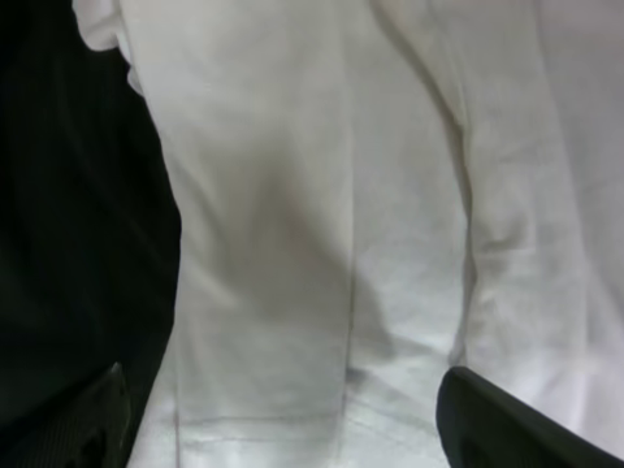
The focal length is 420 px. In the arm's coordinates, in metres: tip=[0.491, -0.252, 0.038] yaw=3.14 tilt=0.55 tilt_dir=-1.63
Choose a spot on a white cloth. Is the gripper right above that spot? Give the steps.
White cloth: pixel (310, 92)
Spot straight below the gripper: (278, 357)
Error right in the image ≈ 0.009 m
Error up in the image ≈ 0.084 m
Image right, in the arm's axes = (cos(yaw), sin(yaw)) = (cos(3.14), sin(3.14)) = (-1.000, 0.002)
Image up, in the arm's axes = (-sin(yaw), cos(yaw)) = (-0.002, -1.000)
Move = error right × image right + error up × image up = 0.009 × (-1.000, 0.002) + 0.084 × (-0.002, -1.000) = (-0.009, -0.084) m
Goal = tip + move = (0.491, -0.252) + (-0.009, -0.084) = (0.482, -0.336) m
Distance to move = √((-0.009)² + (-0.084)²) = 0.084 m
Lined up (within 0.02 m)? 0.084 ≥ 0.02, so no
